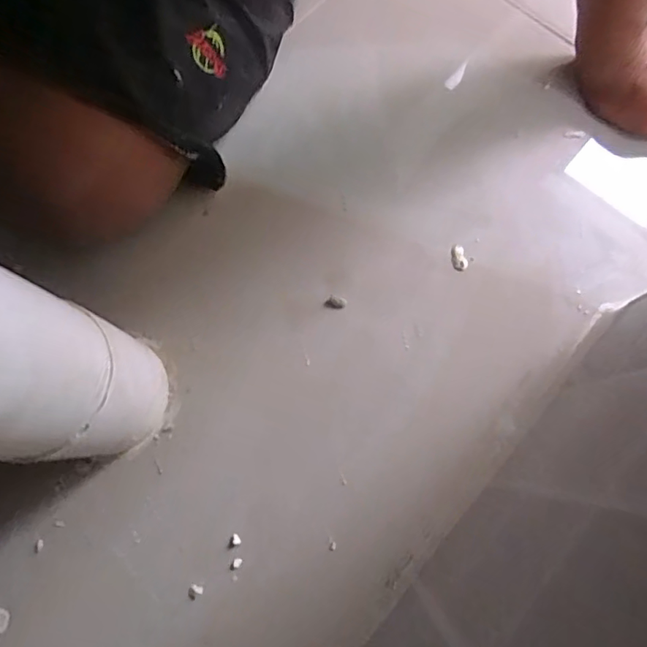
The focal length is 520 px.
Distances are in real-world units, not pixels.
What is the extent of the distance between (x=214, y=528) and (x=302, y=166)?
308mm

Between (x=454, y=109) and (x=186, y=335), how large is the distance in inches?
12.77

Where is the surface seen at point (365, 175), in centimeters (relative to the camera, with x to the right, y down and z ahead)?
(3.8, -13.4, 47.0)

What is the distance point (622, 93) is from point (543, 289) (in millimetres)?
192

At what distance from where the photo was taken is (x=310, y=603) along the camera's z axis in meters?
0.37

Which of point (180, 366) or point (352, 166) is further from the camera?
point (352, 166)

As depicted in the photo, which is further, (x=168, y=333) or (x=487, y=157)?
(x=487, y=157)

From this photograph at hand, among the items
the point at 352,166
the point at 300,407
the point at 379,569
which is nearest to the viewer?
the point at 379,569

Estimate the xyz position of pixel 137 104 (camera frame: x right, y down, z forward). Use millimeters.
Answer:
(-128, -150, 356)

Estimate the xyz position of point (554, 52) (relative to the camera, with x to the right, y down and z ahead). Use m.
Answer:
(0.214, -0.252, 0.471)

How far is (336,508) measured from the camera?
39.1 cm

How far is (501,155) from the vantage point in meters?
0.47

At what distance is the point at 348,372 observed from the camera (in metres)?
0.42

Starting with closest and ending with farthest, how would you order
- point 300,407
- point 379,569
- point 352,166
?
point 379,569
point 300,407
point 352,166

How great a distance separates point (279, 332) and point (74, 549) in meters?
0.21

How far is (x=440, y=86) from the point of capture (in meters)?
0.49

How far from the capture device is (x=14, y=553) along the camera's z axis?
0.39 m

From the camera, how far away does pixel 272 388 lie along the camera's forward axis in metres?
0.42

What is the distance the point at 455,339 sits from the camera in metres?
0.42

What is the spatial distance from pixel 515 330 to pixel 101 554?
355 mm

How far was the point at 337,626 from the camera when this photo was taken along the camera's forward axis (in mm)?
361

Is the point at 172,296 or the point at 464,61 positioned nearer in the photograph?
the point at 172,296

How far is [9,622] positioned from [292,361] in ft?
0.87
